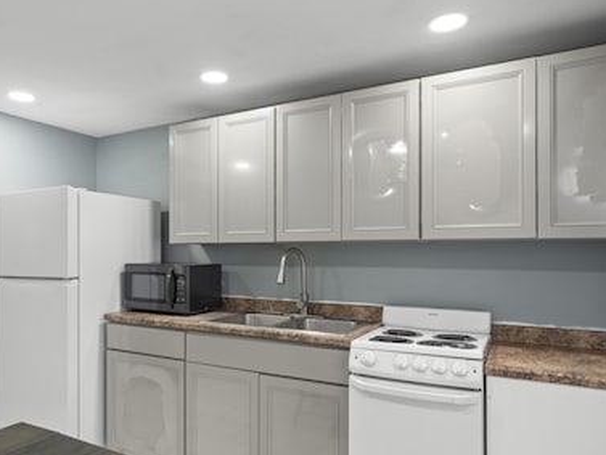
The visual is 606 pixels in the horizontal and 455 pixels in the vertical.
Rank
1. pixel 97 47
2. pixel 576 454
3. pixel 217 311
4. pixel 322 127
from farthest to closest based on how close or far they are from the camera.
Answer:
pixel 217 311 → pixel 322 127 → pixel 97 47 → pixel 576 454

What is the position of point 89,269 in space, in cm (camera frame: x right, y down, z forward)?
(-130, 26, 267)

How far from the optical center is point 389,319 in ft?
8.41

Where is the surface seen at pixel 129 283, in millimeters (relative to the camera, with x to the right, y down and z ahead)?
(-1142, 370, 2907)

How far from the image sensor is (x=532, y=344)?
2.31 meters

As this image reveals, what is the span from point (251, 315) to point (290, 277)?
1.16 feet

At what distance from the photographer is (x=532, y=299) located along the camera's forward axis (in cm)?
238

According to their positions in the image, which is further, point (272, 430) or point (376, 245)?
point (376, 245)

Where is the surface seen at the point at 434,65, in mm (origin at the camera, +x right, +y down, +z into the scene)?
(645, -808, 2498)

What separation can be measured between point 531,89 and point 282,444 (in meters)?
1.94

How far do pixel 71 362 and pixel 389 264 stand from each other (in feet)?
6.33

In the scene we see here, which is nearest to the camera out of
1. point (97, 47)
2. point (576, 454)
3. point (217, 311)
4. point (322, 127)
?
point (576, 454)

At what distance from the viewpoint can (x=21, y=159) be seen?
10.1 ft

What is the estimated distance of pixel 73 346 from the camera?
2543 millimetres

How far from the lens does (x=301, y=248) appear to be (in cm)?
294

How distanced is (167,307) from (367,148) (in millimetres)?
1471

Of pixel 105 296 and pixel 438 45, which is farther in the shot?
pixel 105 296

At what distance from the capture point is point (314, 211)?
2.55 metres

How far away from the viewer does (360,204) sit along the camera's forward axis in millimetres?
2435

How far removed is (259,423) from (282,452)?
17 centimetres

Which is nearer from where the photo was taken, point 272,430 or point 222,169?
point 272,430

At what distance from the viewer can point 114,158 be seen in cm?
363

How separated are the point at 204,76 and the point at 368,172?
1.03m
